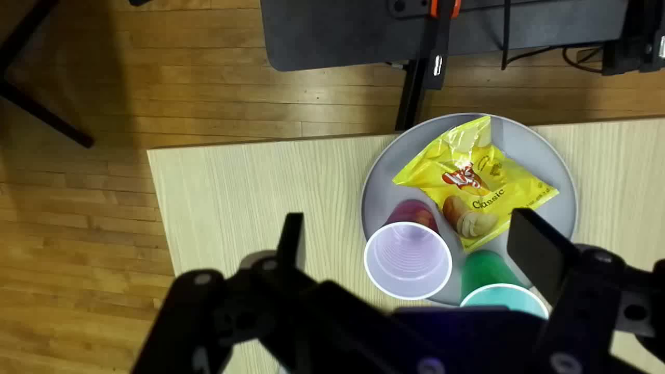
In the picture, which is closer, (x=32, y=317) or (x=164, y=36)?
(x=164, y=36)

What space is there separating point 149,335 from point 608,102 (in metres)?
1.338

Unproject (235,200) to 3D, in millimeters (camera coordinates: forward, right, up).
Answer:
(567, -148, -19)

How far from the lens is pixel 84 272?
1736 millimetres

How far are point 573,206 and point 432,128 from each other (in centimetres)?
19.4

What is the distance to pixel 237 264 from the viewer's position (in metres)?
0.597

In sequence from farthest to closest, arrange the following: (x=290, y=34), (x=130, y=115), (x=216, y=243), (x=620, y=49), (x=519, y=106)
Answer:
(x=130, y=115), (x=519, y=106), (x=216, y=243), (x=290, y=34), (x=620, y=49)

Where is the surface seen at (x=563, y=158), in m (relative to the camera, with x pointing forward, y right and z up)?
(0.454, 0.273, 0.035)

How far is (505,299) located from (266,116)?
1074 mm

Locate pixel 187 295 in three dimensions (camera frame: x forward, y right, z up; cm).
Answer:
(10.1, -3.9, -2.9)

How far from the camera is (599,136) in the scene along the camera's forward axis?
439 mm

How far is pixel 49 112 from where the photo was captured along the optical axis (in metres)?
1.438

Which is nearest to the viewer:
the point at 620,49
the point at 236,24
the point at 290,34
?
the point at 620,49

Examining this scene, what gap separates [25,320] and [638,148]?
98.28 inches

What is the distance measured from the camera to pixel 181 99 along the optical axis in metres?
1.391

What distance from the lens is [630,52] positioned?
0.423m

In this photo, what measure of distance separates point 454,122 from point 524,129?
3.15 inches

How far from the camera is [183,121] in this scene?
55.64 inches

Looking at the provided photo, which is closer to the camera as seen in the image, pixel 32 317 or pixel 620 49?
pixel 620 49

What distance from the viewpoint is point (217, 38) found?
1.302 m

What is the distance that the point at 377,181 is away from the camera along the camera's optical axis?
50.8cm

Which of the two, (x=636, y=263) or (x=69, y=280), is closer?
(x=636, y=263)

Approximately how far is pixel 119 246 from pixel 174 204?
50.45 inches
